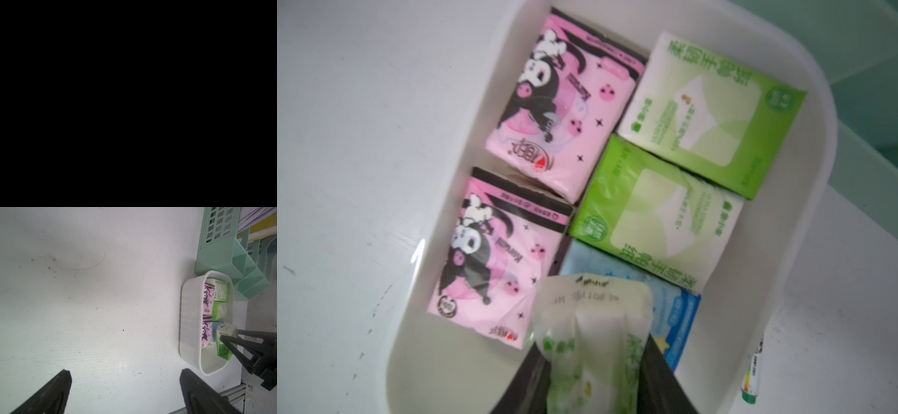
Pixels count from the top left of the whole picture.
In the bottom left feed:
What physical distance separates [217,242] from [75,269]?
372 millimetres

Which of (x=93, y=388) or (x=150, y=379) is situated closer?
(x=93, y=388)

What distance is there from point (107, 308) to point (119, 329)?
1.91 inches

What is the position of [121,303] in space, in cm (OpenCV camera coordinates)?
(-3.7, -1.5, 23.7)

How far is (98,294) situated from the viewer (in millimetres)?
210

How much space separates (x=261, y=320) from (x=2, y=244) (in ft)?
3.153

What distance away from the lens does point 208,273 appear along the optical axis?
292 millimetres

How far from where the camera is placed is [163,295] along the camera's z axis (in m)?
0.306

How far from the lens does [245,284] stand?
47.8cm

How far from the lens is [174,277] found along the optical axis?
0.325 meters

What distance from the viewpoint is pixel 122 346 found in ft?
0.794

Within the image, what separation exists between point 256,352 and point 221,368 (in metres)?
0.094

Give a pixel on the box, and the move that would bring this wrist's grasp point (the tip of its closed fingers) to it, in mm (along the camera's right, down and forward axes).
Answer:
(188, 317), offset (138, -32, 224)

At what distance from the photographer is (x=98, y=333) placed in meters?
0.212

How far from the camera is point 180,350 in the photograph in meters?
0.345

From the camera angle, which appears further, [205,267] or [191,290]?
[205,267]

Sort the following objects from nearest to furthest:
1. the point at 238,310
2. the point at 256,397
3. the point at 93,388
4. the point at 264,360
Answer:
the point at 93,388, the point at 264,360, the point at 238,310, the point at 256,397

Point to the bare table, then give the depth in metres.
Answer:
[69,297], 0.183 metres

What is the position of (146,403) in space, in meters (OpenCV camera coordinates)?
(0.018, 0.212, 0.288)
